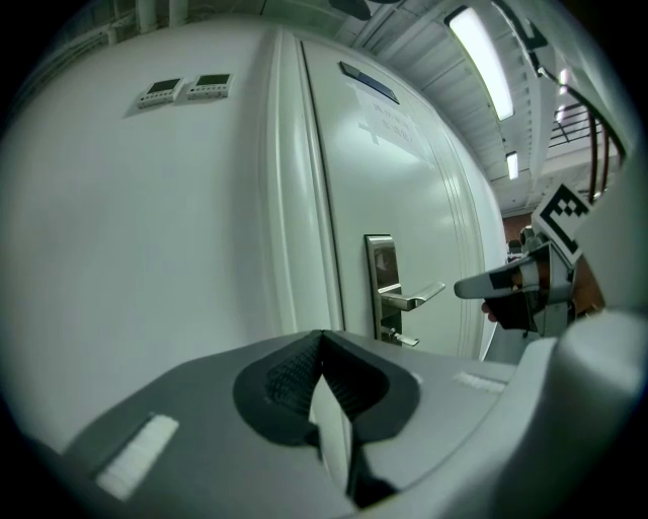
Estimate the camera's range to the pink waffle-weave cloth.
I can't find the pink waffle-weave cloth in this picture.
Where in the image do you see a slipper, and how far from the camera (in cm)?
I don't see any slipper in this image.
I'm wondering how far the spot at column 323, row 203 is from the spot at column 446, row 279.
About 44.1 centimetres.
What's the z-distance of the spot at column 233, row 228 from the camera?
17.7 centimetres or so.
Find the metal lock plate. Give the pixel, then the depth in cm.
column 382, row 277, 26.0 centimetres
